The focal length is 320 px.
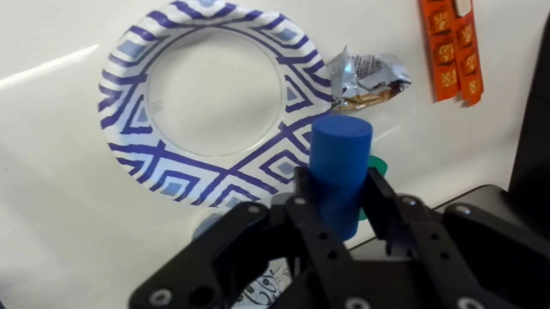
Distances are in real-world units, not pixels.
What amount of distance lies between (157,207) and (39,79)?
0.421 feet

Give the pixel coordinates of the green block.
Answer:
(378,163)

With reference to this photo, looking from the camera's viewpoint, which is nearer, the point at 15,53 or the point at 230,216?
the point at 230,216

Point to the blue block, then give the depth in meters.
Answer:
[340, 149], 0.147 meters

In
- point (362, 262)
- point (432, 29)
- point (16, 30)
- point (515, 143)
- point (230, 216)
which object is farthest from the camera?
point (515, 143)

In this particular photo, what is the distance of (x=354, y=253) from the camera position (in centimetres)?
36.6

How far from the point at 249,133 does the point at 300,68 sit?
7.3cm

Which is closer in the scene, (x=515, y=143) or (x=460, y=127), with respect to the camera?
(x=460, y=127)

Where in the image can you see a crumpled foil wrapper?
(370, 79)

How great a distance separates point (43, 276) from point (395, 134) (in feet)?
1.14

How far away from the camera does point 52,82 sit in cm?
20.4

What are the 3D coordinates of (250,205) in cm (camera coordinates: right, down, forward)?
(-1.0, 1.9, 11.9)

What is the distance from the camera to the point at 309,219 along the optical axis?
10.9 cm

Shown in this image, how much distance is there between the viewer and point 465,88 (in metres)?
0.28

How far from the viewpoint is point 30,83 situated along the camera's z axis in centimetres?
20.2

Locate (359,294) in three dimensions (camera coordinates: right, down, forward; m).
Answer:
(0.019, 0.032, 0.072)

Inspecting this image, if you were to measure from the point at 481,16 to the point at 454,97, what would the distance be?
69 mm

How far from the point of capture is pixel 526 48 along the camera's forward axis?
280 millimetres

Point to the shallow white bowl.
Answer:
[210,94]

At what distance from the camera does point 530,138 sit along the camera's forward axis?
1.079 ft

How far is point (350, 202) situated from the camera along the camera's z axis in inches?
6.26
